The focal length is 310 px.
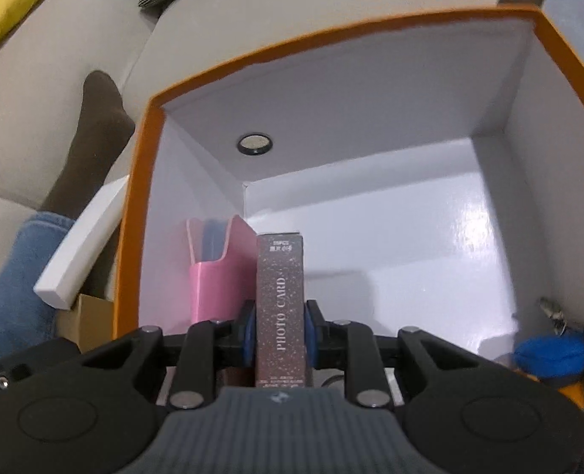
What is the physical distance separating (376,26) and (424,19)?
0.02 metres

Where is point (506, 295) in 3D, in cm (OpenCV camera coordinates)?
(13.5, 3.8, 16.5)

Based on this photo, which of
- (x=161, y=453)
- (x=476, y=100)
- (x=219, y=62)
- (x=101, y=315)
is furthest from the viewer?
(x=219, y=62)

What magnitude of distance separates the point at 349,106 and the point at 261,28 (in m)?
0.29

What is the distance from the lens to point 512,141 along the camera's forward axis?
18.2cm

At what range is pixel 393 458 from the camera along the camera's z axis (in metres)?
0.04

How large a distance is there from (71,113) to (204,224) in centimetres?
42.2

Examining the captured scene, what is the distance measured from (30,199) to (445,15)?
0.51m

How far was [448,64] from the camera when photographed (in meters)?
0.14

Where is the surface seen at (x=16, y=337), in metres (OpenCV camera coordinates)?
(-0.275, 0.105, 0.219)

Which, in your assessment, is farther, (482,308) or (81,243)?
(81,243)

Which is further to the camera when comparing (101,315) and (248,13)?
(248,13)

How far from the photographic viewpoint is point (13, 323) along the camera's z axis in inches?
8.78

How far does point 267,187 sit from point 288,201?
0.02 meters

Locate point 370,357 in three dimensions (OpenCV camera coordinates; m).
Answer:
(0.020, 0.030, 0.074)

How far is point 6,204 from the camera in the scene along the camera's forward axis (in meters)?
0.31

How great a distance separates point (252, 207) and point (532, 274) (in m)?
0.21

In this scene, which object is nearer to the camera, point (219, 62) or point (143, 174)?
point (143, 174)

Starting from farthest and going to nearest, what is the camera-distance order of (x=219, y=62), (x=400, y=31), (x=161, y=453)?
(x=219, y=62) > (x=400, y=31) > (x=161, y=453)

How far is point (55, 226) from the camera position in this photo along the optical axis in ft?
0.96

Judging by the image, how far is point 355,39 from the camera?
0.424 feet

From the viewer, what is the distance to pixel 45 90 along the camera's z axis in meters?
0.36

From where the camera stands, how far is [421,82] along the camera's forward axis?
0.516ft
